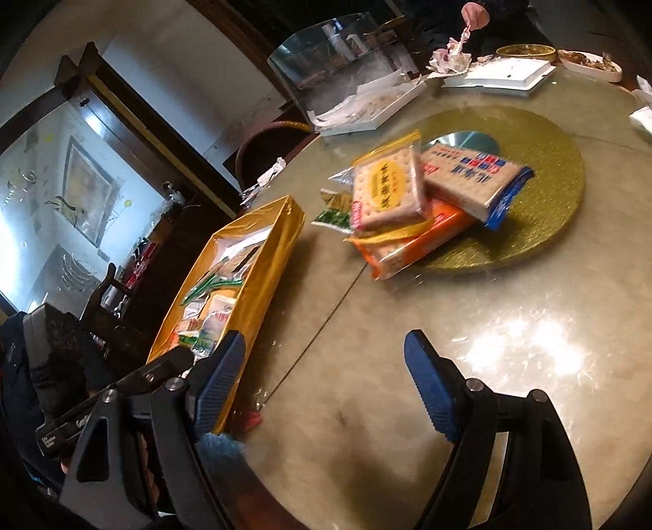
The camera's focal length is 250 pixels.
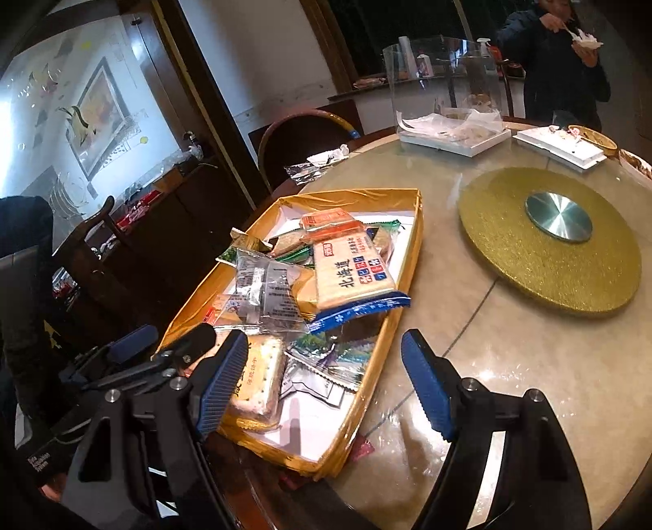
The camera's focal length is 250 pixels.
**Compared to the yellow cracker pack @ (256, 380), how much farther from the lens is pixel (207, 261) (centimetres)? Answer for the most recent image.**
by 99.8cm

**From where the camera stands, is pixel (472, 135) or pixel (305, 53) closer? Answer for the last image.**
Should be pixel (472, 135).

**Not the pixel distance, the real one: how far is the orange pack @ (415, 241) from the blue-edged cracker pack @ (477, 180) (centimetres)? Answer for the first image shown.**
Roughly 7.0cm.

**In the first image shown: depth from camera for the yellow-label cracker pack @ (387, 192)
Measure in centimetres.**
The depth is 19.6cm.

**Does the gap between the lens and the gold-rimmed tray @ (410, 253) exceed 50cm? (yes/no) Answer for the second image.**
no

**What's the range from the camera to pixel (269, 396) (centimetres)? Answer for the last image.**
16.4cm.

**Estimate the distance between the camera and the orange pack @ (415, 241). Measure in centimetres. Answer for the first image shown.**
Around 18.6cm.

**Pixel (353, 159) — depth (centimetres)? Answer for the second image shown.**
59.6cm from the camera.

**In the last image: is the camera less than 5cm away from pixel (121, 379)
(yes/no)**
no

